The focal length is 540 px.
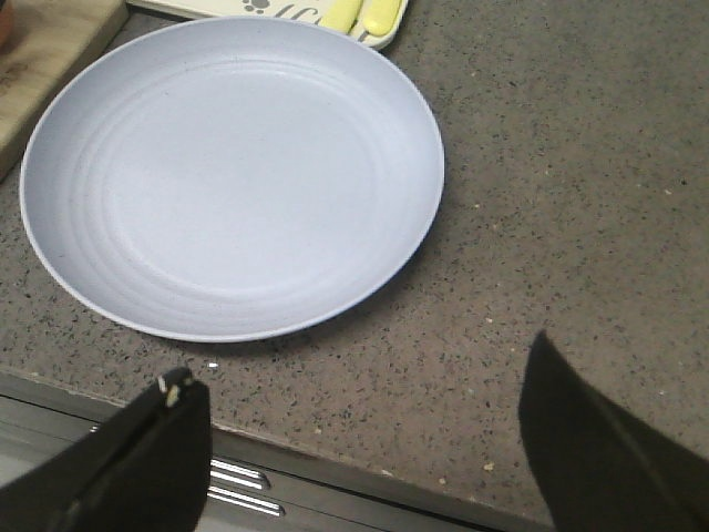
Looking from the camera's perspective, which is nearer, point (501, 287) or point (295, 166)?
point (501, 287)

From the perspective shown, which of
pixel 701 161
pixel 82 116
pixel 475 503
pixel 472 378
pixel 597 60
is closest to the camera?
pixel 475 503

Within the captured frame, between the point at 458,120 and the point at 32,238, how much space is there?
0.846 feet

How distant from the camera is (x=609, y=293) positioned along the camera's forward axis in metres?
0.298

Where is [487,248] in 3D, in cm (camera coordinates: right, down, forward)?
(7.8, -0.2, 31.0)

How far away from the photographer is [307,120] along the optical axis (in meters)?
0.350

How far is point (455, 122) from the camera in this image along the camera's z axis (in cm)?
36.0

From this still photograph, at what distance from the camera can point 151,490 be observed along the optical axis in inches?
3.48

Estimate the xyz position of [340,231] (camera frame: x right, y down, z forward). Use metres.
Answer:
(-0.006, -0.013, 0.308)

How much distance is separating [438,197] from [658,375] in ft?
0.463

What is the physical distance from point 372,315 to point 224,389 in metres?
0.083

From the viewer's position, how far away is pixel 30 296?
0.939 feet

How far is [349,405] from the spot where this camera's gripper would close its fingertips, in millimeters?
150

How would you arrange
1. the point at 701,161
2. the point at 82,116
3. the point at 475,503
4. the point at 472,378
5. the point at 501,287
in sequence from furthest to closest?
the point at 701,161 → the point at 82,116 → the point at 501,287 → the point at 472,378 → the point at 475,503

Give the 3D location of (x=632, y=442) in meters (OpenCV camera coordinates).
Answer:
(0.041, 0.027, 0.079)

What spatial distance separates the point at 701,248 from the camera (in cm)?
31.6

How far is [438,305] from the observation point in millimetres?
290

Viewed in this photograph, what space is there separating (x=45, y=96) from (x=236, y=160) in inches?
5.02

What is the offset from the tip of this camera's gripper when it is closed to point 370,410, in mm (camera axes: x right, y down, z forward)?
(6, 43, 143)

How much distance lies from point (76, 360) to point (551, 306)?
0.797ft

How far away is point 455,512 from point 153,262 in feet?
0.650

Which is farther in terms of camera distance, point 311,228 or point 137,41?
point 137,41

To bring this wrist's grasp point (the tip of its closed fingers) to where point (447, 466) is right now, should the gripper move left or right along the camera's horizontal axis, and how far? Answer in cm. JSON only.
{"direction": "right", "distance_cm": 4.0}

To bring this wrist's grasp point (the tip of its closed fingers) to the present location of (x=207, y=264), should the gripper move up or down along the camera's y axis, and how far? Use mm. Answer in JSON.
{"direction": "up", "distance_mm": 26}

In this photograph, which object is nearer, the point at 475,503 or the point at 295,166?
the point at 475,503

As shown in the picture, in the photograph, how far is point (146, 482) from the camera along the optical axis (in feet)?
0.285

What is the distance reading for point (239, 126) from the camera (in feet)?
1.134
